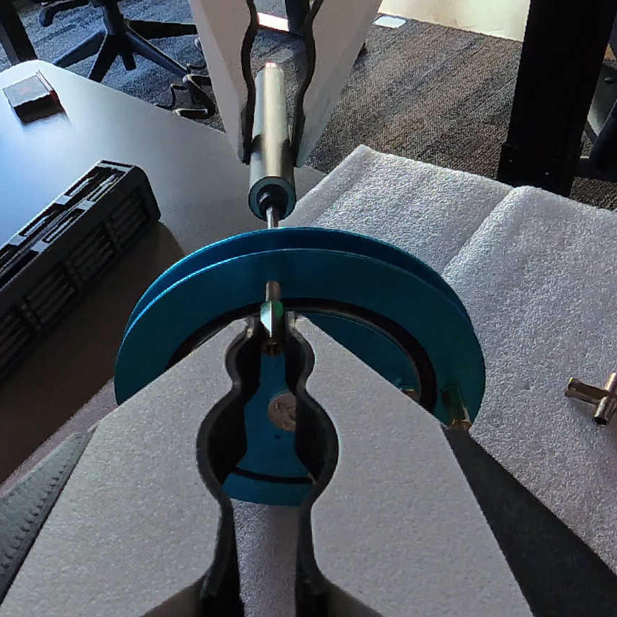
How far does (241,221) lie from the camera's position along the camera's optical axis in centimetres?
37.3

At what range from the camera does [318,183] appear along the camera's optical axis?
39.1 cm

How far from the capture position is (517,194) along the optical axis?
1.154ft

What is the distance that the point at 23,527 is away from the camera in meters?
0.073

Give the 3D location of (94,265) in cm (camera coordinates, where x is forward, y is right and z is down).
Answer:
(34.0, -12.8, -2.2)

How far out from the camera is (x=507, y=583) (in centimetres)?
6.9

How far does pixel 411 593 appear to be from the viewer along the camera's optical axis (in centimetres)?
6.7

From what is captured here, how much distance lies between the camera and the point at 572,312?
283mm

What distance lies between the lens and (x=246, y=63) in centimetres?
22.1

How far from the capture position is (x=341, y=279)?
0.160 meters
